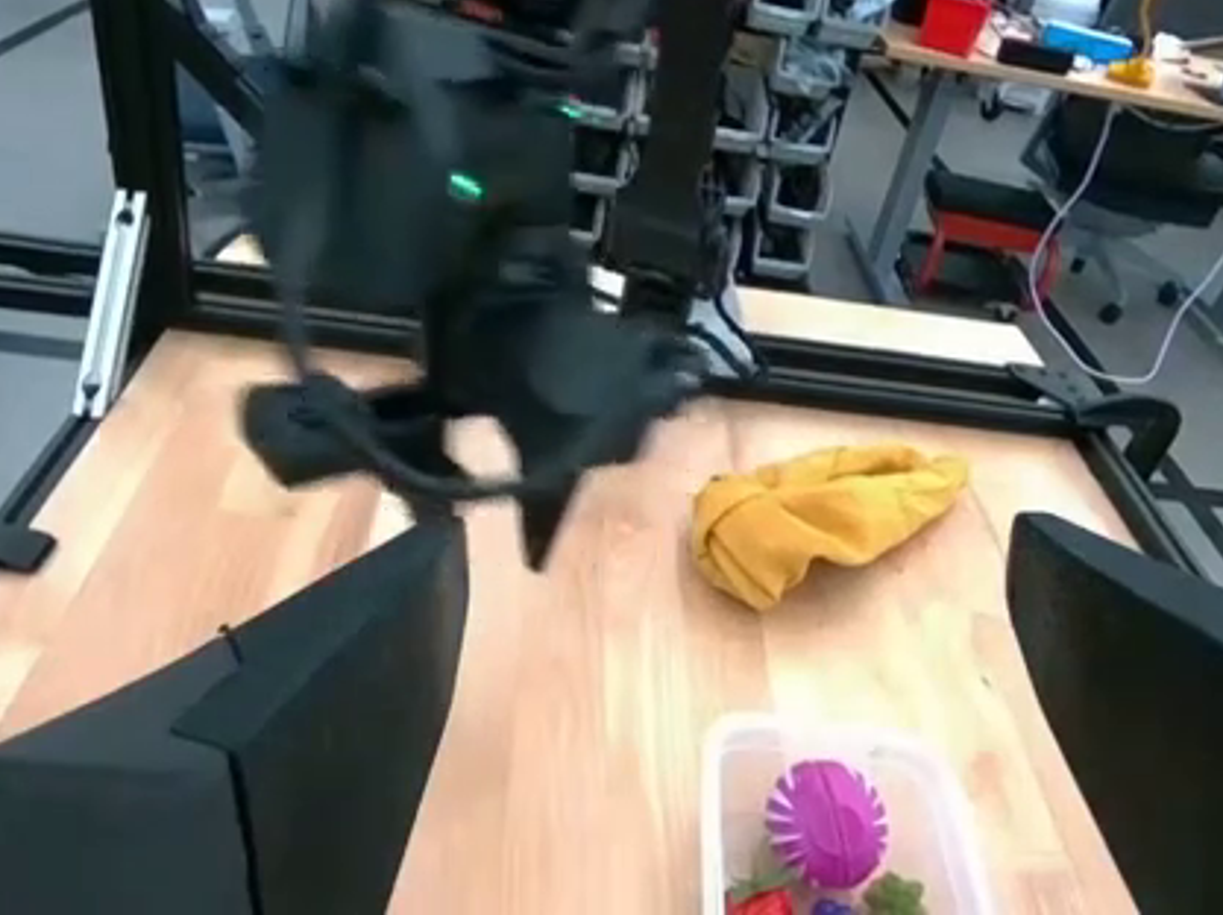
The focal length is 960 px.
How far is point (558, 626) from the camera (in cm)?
53.5
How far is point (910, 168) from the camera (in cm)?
264.4
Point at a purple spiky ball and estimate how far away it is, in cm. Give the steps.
Pixel: (825, 813)
Edges: (788, 863), (867, 785)
Size in the image = √((867 - 788)² + (863 - 785)²) = 111 px
Real size ≈ 4.9 cm
Depth = focal length × real size / size in the image = 960 × 4.9 / 111 = 42.4 cm
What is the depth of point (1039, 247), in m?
2.671
